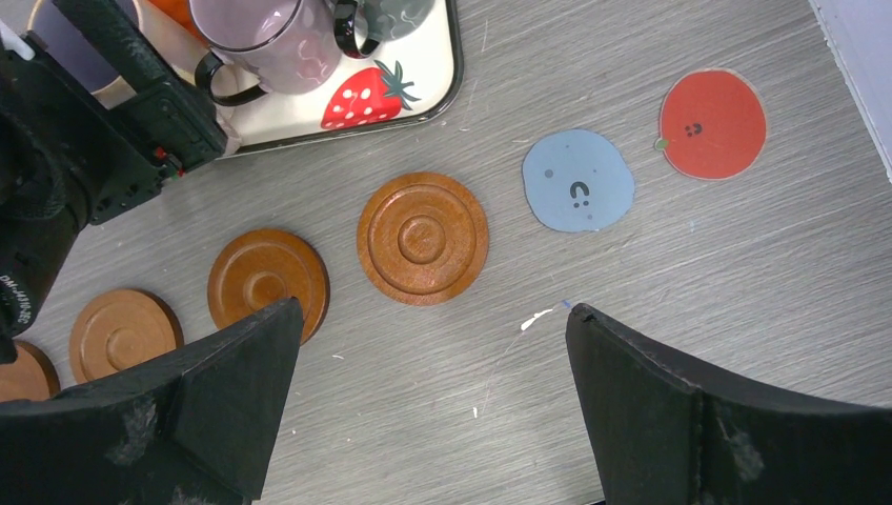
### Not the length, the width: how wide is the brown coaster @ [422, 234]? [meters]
0.11 meters.

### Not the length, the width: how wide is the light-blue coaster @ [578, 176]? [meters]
0.08 meters.

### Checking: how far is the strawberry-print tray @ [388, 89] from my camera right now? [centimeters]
39 centimeters.

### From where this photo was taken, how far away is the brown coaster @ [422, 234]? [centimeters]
38 centimeters.

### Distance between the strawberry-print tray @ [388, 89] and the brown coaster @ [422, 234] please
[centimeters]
13 centimeters.

